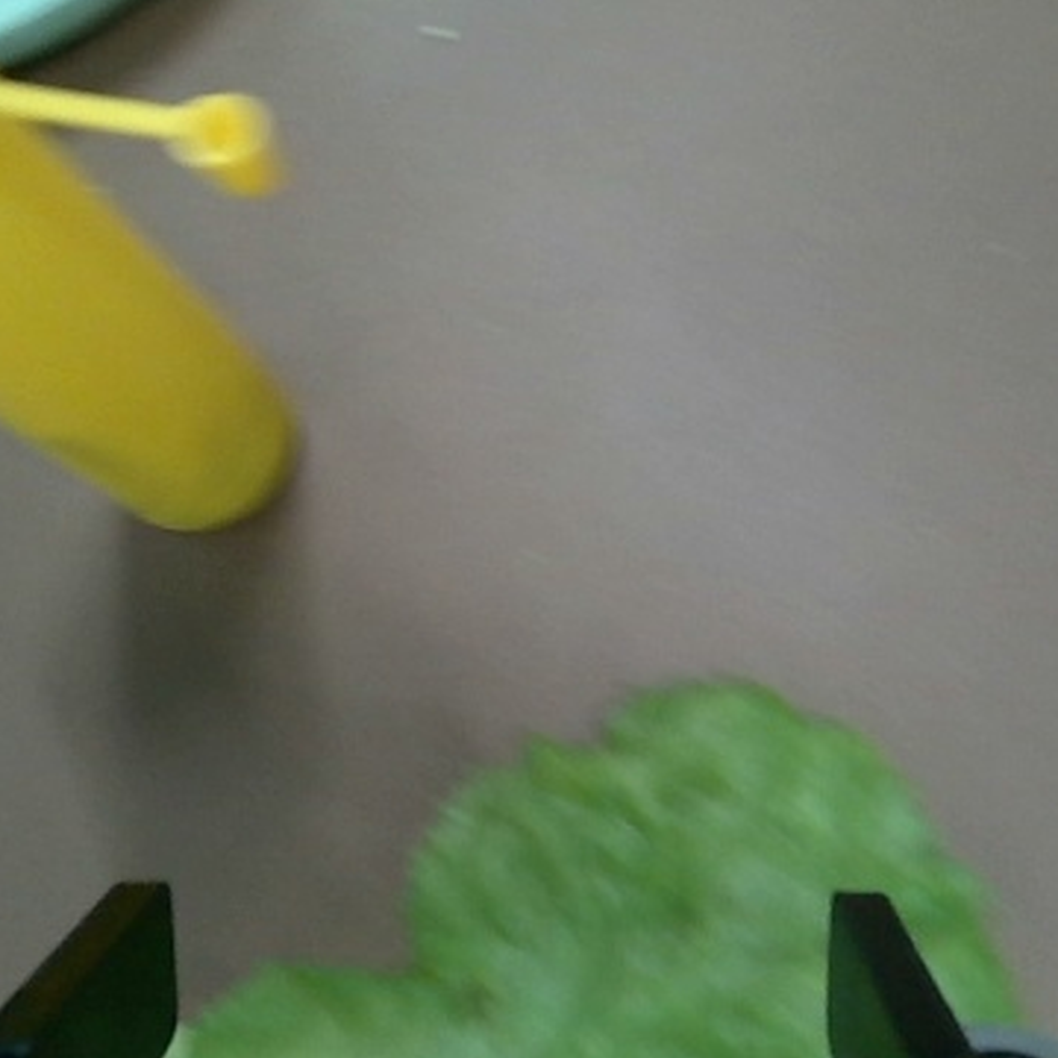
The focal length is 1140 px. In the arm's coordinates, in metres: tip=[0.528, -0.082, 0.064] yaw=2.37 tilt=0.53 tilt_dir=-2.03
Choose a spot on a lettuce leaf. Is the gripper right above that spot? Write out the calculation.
Lettuce leaf: at (601, 1033)
Spot straight below the gripper: (578, 925)
Error right in the image ≈ 0.003 m
Error up in the image ≈ -0.019 m
Image right, in the arm's axes = (cos(yaw), sin(yaw)) = (cos(2.37), sin(2.37)) = (-0.717, 0.697)
Image up, in the arm's axes = (-sin(yaw), cos(yaw)) = (-0.697, -0.717)
Move = error right × image right + error up × image up = 0.003 × (-0.717, 0.697) + (-0.019) × (-0.697, -0.717) = (0.011, 0.016) m
Target = tip + move = (0.528, -0.082) + (0.011, 0.016) = (0.539, -0.066) m
Distance to move = √(0.011² + 0.016²) = 0.019 m
Lined up (within 0.02 m)? 0.019 < 0.02, so yes
